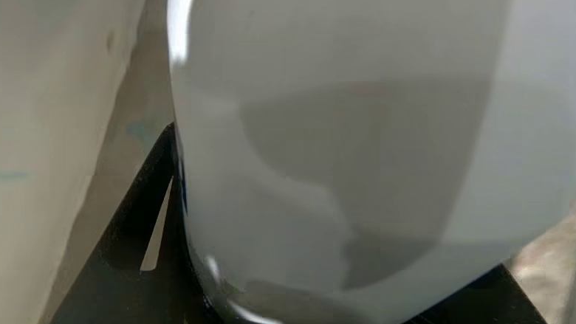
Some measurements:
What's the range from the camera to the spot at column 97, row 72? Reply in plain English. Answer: The distance from the camera to the spot at column 97, row 72 is 33.4 cm.
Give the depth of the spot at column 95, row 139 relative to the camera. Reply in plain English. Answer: Relative to the camera, the spot at column 95, row 139 sits at a depth of 36.4 cm.
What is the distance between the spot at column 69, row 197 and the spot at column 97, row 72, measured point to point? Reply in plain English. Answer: The spot at column 69, row 197 and the spot at column 97, row 72 are 10.1 cm apart.
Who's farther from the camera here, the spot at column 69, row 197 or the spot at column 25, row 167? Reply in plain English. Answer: Comparing the spot at column 69, row 197 with the spot at column 25, row 167, the object at greater depth is the spot at column 69, row 197.
